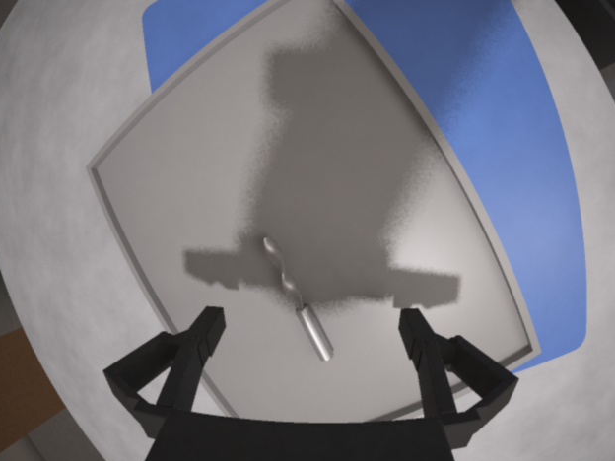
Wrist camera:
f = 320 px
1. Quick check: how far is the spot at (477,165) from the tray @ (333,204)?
9.2 cm
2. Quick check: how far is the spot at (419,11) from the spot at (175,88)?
17.8 cm
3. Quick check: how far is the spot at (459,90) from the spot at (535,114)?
5.4 cm
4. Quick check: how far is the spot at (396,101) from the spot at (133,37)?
22.7 cm
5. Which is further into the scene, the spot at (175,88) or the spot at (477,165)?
the spot at (175,88)
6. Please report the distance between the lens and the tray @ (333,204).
18.9 cm
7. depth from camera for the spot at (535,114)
15.4 cm
